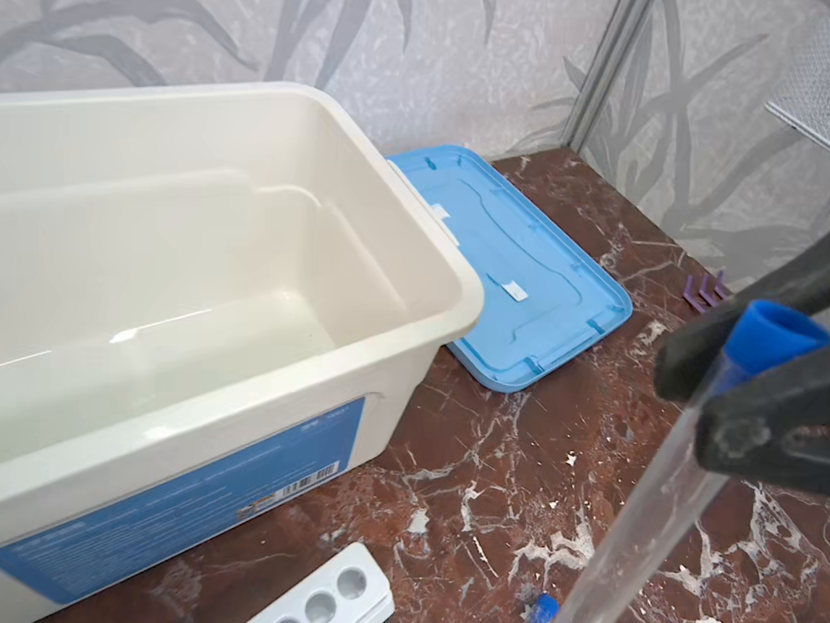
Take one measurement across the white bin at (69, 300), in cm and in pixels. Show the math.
True span ≈ 26.9 cm
Opposite edges: (99, 92), (114, 581)
Apparent span = √((114 − 99)² + (581 − 92)²) = 489 px
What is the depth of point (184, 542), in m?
0.303
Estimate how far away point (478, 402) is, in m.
0.456
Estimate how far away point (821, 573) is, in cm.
44.1
